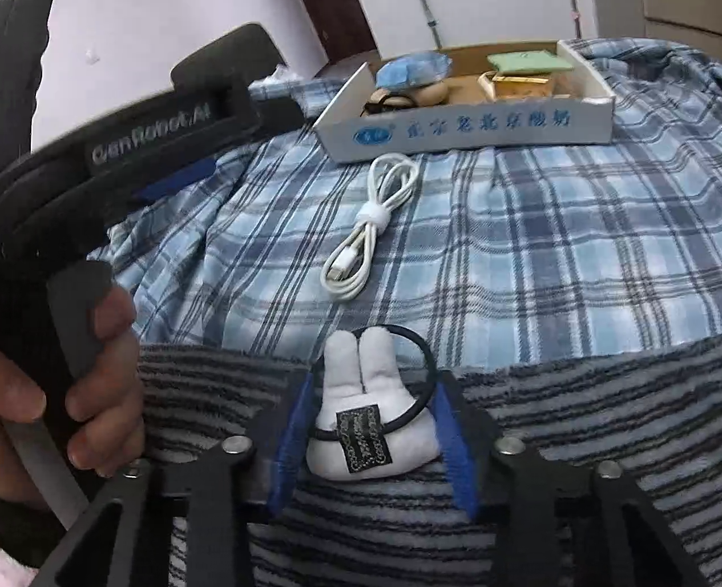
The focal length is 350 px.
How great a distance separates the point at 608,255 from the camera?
149 mm

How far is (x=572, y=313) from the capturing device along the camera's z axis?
0.14 m

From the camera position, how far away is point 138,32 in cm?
129.8

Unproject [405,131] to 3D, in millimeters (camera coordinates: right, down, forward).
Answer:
(34, -123, 246)

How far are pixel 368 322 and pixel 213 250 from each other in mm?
151

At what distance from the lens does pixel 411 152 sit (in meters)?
0.26

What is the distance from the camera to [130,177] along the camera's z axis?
2.80 inches

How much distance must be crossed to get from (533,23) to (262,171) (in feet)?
4.43

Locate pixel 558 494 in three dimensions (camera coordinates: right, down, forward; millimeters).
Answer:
(44, 45, 60)

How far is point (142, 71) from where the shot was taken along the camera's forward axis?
4.611 feet

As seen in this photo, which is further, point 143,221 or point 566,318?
point 143,221

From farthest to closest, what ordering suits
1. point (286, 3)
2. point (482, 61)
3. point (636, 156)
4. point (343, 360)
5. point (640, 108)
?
point (286, 3)
point (482, 61)
point (640, 108)
point (636, 156)
point (343, 360)

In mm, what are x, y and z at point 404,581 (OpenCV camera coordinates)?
(13, 89, 81)

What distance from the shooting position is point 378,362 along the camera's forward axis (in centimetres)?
11.3

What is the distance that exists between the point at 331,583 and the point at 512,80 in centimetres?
34.7

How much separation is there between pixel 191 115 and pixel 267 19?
3541 mm

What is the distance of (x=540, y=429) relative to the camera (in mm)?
99

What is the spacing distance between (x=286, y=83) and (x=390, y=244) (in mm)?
317

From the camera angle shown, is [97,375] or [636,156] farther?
[636,156]

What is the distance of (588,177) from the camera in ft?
0.62

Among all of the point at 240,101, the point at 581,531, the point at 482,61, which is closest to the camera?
the point at 581,531

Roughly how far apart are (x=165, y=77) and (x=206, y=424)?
7.451 feet

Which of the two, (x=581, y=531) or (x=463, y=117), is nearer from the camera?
(x=581, y=531)
